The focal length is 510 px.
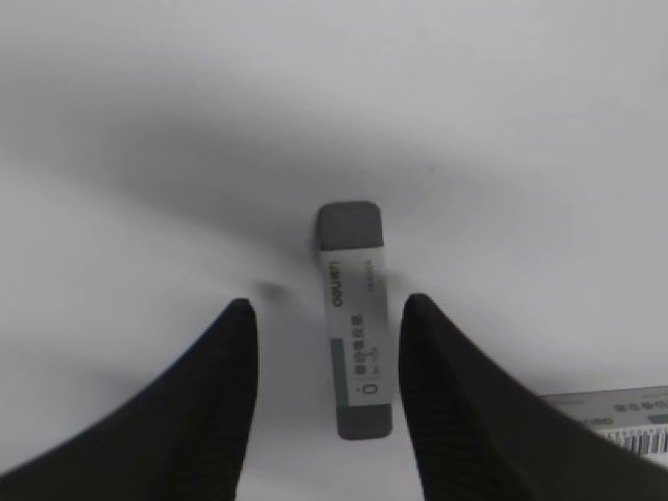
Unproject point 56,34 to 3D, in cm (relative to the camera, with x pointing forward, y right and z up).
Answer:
(12.2, -6.6, 4.6)

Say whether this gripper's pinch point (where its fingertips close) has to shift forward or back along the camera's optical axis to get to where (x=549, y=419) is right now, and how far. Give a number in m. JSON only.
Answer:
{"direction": "back", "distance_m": 0.048}

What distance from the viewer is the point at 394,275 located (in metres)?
0.136

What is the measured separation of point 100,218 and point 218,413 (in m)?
0.073

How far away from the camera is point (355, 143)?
126mm

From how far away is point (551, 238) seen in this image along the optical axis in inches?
5.17

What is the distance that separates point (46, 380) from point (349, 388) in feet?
0.291

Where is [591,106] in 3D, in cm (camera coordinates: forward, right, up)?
(12.2, 6.0, 2.9)

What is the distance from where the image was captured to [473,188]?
12.8 centimetres

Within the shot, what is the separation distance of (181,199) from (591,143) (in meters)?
0.102

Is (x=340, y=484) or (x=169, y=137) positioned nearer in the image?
(x=169, y=137)

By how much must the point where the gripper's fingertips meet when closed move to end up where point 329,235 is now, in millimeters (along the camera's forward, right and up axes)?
(6, -1, 24)

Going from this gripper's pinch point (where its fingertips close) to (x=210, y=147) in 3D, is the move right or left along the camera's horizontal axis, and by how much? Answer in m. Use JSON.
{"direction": "left", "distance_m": 0.030}

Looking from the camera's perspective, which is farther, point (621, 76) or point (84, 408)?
point (84, 408)

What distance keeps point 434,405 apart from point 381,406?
1.86 inches

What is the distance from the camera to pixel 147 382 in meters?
0.149

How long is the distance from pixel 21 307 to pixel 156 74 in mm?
76

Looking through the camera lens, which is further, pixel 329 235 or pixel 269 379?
pixel 269 379

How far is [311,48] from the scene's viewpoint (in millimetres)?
120

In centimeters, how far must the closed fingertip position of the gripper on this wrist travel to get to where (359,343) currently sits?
1.3

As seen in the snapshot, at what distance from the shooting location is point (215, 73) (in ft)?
0.403

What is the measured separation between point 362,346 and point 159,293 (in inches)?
2.25

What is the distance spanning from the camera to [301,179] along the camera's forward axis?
5.10 inches

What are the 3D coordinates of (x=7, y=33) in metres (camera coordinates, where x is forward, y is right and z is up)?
(0.122, -0.078, 0.047)

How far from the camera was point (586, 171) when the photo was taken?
0.126 meters
